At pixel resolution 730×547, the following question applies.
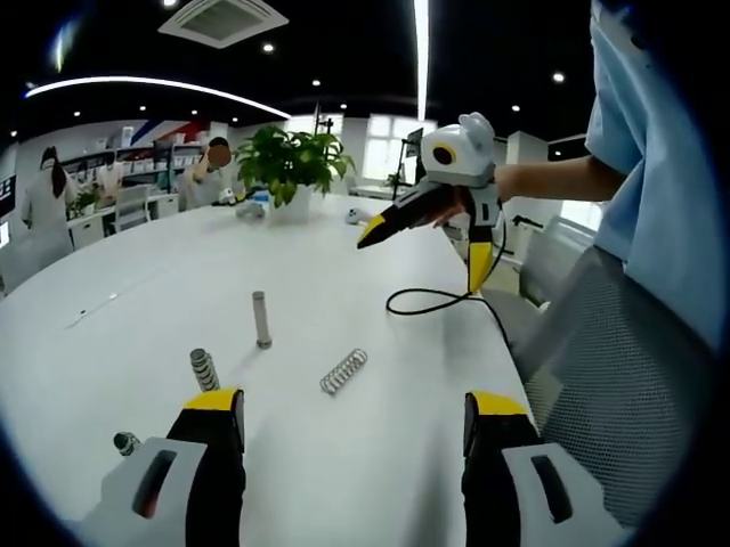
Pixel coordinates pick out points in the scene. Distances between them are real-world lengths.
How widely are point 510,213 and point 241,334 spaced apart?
15.471ft

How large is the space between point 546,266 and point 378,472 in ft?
3.905

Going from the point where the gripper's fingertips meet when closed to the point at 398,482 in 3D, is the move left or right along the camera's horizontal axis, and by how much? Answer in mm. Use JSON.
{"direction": "right", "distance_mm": 22}

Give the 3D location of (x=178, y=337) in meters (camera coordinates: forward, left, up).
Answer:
(0.204, 0.196, -0.059)

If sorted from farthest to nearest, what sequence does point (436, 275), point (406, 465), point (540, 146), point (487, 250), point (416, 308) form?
1. point (540, 146)
2. point (436, 275)
3. point (416, 308)
4. point (487, 250)
5. point (406, 465)

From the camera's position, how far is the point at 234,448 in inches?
2.53

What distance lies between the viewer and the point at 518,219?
323.4 centimetres

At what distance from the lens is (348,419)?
0.159 m

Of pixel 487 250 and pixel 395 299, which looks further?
pixel 395 299

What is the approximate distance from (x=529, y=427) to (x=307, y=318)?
249 mm

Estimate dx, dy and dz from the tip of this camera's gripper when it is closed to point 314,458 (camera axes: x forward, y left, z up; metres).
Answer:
(0.011, 0.033, -0.057)

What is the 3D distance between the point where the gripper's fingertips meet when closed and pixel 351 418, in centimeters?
6.3

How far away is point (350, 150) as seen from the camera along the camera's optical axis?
4.972m

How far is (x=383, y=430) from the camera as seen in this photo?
0.153 m

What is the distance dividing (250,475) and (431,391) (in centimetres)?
16.1

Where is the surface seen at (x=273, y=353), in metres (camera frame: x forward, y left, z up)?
(0.215, 0.082, -0.068)

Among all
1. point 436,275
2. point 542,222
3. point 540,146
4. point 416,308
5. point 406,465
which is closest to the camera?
point 406,465

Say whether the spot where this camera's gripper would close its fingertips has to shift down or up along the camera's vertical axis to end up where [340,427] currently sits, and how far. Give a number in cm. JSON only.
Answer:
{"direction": "down", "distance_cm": 4.6}

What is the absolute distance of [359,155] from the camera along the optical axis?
16.314 ft

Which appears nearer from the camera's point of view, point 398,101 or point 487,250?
point 487,250

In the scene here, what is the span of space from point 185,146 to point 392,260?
6473 millimetres

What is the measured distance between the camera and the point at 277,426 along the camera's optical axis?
145 millimetres

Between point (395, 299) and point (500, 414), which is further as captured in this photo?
point (395, 299)

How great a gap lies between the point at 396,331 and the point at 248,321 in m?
0.172

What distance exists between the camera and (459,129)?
199 mm

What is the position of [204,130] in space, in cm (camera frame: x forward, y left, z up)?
(438.9, 402.5, 401.2)

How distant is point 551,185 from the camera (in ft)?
0.748
